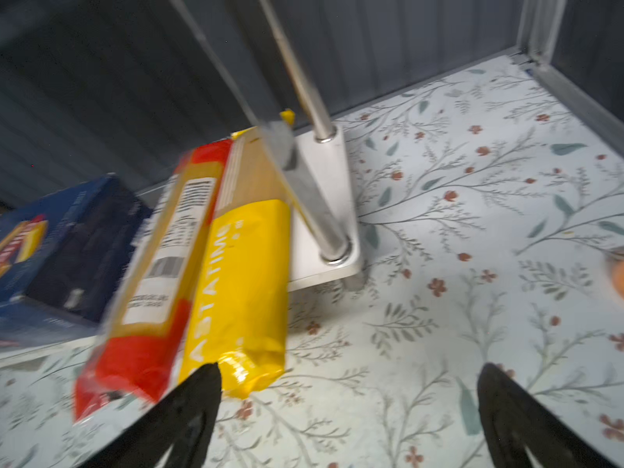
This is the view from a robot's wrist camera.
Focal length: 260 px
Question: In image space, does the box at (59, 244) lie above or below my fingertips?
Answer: In the 2D image, the box at (59, 244) is above the fingertips.

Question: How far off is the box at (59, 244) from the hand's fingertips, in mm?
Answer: Looks like 294 mm.

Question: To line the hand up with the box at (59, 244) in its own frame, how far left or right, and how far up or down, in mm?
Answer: Move the gripper 255 mm to the left and 30 mm down.

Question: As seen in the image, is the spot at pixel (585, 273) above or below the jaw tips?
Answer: The spot at pixel (585, 273) appears above the jaw tips in the image.

